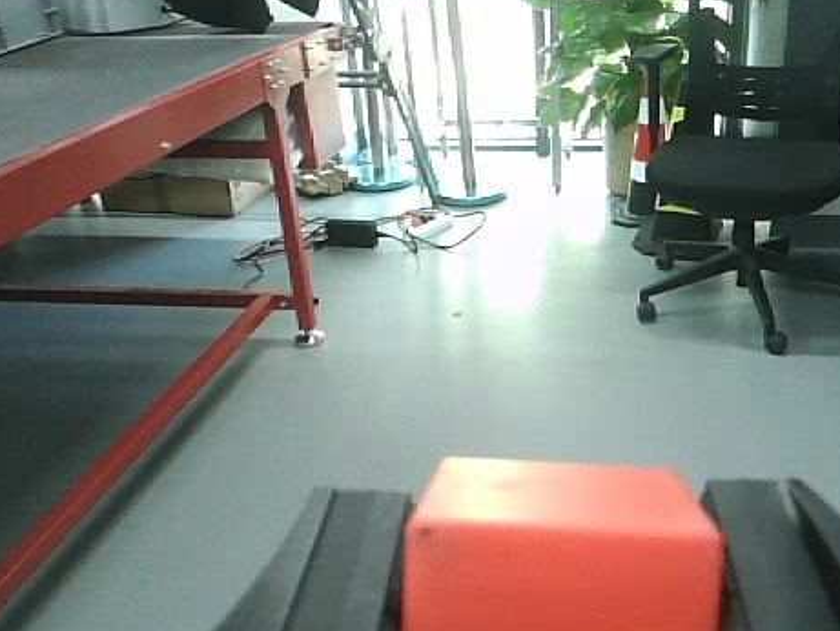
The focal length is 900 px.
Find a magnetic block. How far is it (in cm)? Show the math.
Location: (560, 600)
Opposite edges: (403, 611), (718, 611)
Span in pixels = 718 - 403 = 315 px
Physical span ≈ 3.1 cm
Distance = focal length * physical span / span in pixels = 900 * 3.1 / 315 = 8.9 cm
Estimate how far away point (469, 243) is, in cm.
301.0
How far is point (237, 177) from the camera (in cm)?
226.7
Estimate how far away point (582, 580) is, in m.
0.086
